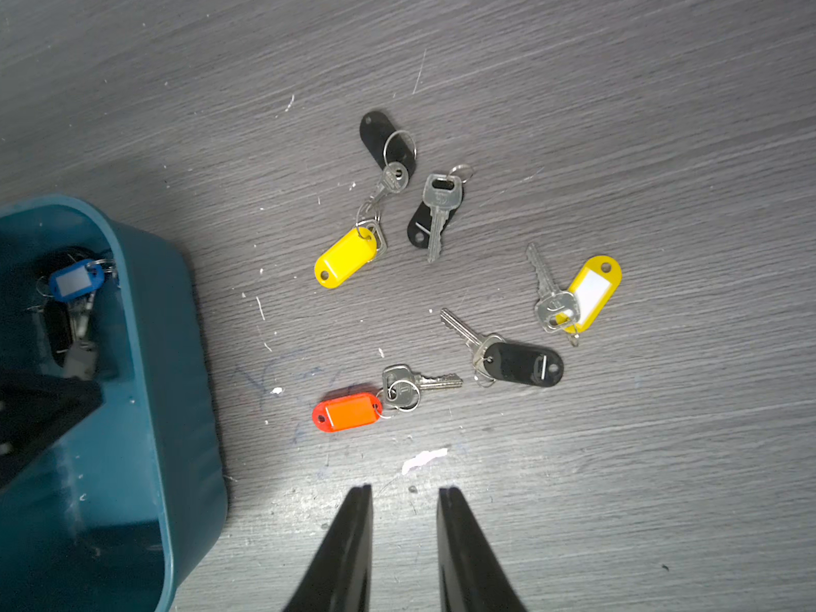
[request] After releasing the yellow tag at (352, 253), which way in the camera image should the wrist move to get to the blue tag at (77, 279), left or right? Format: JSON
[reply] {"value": "left"}
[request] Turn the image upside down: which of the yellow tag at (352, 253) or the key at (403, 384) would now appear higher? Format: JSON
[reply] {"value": "the key"}
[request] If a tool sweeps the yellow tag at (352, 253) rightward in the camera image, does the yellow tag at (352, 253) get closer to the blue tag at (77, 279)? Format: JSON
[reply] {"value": "no"}
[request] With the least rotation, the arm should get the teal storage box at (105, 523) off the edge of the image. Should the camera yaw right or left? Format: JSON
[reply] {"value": "right"}
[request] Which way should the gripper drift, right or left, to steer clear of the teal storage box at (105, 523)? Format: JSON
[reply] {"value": "right"}
